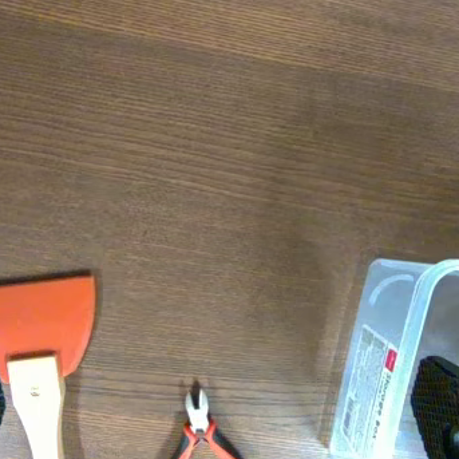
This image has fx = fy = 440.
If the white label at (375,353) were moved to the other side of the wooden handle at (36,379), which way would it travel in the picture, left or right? Left.
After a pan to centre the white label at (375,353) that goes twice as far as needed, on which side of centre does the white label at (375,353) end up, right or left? Left.
